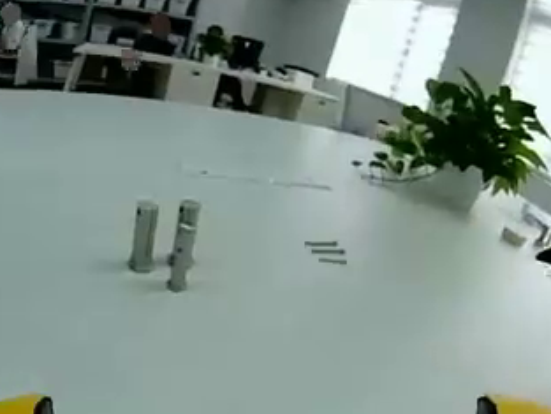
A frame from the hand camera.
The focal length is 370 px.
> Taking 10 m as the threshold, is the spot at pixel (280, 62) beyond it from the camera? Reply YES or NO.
NO
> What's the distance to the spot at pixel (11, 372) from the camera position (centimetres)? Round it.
Approximately 18 cm
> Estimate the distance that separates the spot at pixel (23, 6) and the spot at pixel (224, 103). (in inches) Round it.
Approximately 127 in
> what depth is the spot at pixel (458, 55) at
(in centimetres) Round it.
Approximately 261 cm
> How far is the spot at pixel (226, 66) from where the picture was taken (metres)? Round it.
Approximately 3.48 m
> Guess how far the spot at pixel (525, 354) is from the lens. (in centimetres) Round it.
Approximately 37 cm
